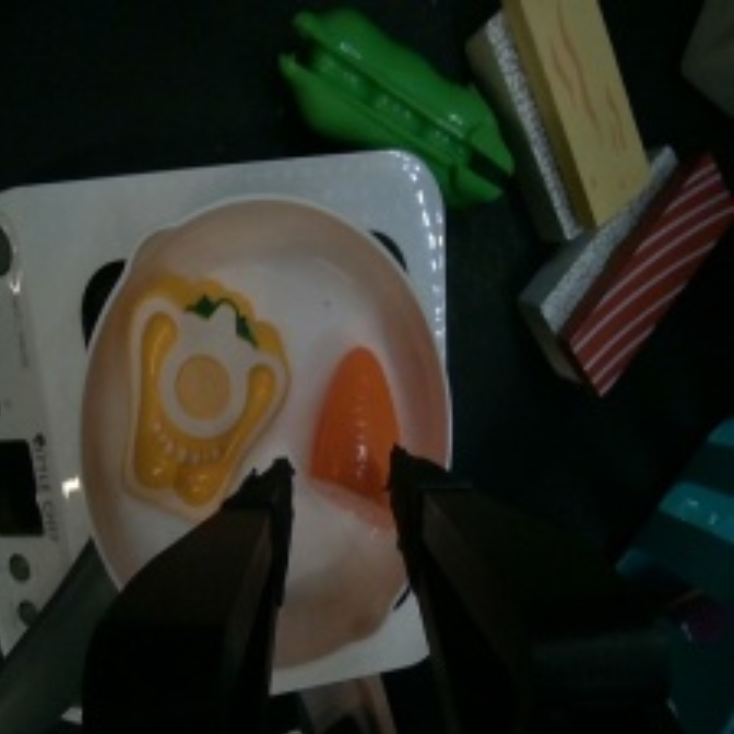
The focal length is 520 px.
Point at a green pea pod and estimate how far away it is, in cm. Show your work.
Location: (411, 103)
Edge pixels: (302, 49), (501, 176)
Apparent size = √((501 - 302)² + (176 - 49)²) = 236 px
Real size ≈ 7.9 cm
Distance = focal length · real size / apparent size = 520 · 7.9 / 236 = 17.4 cm
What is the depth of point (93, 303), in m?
0.179
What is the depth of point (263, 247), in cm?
16.6
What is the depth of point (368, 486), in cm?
16.9
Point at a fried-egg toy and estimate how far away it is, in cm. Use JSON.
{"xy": [188, 391], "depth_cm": 16.6}
